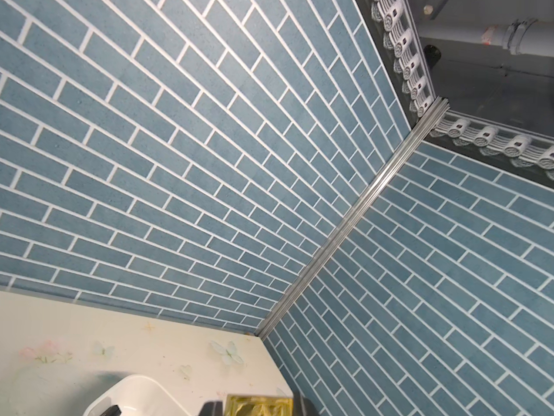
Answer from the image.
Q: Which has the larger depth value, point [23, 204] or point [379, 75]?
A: point [379, 75]
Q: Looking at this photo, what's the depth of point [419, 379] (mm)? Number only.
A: 712
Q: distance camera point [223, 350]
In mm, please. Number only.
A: 802
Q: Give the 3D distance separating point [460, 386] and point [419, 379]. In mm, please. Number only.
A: 85
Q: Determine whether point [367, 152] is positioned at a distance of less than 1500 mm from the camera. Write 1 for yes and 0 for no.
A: 1
